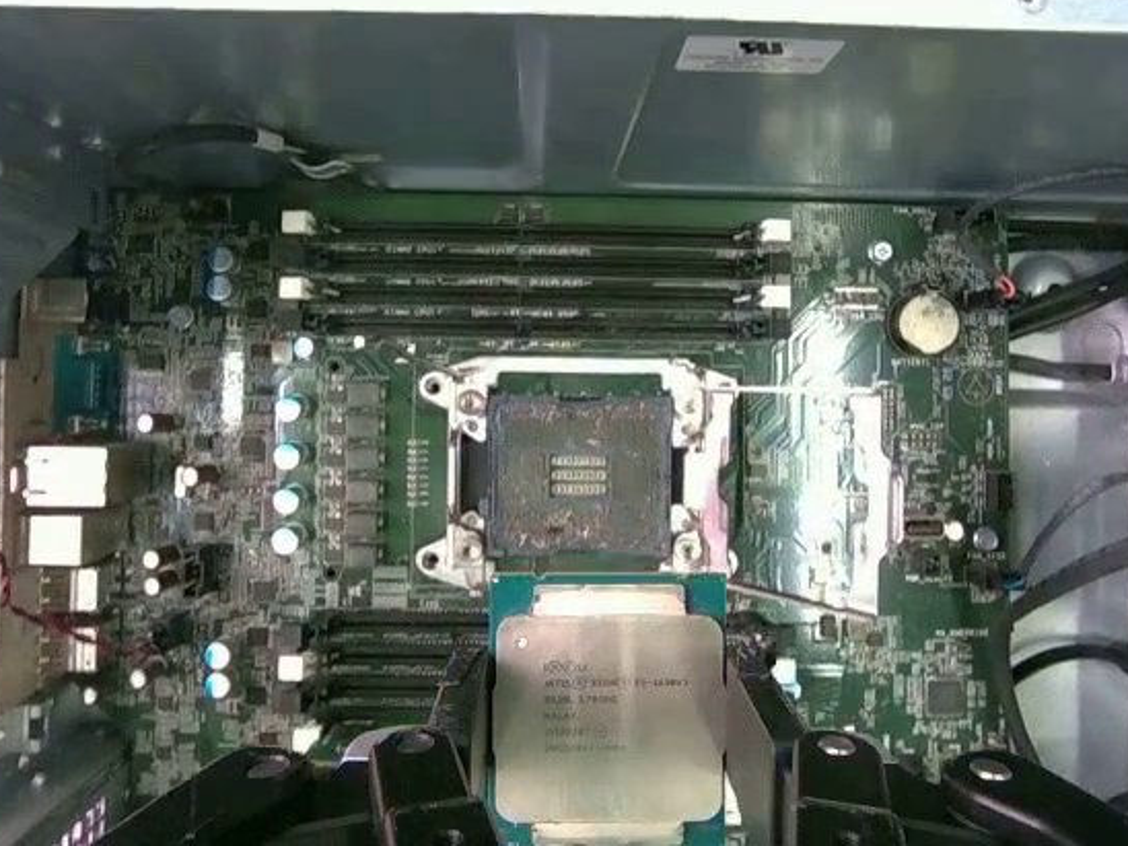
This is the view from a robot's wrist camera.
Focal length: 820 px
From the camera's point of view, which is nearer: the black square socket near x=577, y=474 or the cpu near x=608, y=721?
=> The cpu.
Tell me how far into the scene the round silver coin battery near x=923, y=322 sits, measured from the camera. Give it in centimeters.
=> 26.5 cm.
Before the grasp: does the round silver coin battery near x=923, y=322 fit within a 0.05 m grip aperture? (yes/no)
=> Yes.
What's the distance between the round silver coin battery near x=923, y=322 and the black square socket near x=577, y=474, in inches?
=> 4.9 in.
